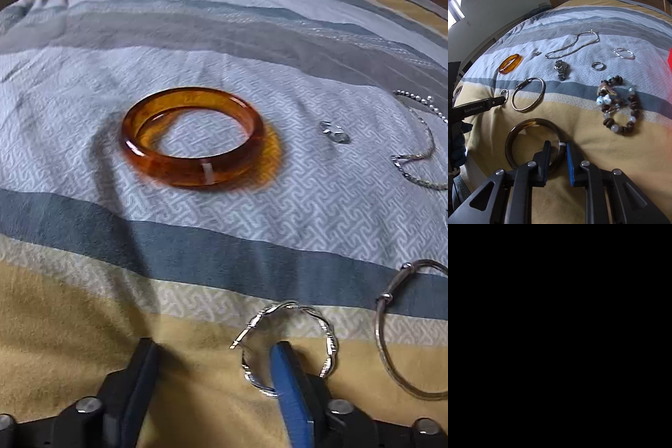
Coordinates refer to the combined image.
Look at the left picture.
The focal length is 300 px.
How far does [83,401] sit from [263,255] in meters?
0.083

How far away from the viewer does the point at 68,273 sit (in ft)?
0.324

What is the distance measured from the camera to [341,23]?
0.387 metres

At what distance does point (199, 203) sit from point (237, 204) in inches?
0.65

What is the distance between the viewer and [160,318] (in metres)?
0.096

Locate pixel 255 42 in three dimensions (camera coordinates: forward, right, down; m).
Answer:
(0.266, 0.032, -0.184)

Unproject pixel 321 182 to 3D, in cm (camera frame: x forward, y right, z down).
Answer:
(14.7, 4.8, -2.2)

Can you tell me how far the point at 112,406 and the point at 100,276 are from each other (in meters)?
0.047

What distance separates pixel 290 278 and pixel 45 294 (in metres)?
0.092

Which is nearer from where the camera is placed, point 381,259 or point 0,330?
point 0,330

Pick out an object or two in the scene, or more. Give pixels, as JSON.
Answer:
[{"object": "small twisted silver hoop", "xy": [328, 333]}, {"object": "amber bangle", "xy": [193, 137]}]

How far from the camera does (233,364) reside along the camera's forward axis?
9.0 centimetres

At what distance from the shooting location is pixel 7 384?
0.234 feet

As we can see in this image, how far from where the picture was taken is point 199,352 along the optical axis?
91 mm

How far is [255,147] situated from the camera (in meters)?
0.143

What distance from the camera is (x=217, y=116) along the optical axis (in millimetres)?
170

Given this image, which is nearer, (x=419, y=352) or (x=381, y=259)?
(x=419, y=352)

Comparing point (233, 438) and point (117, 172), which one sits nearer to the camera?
point (233, 438)
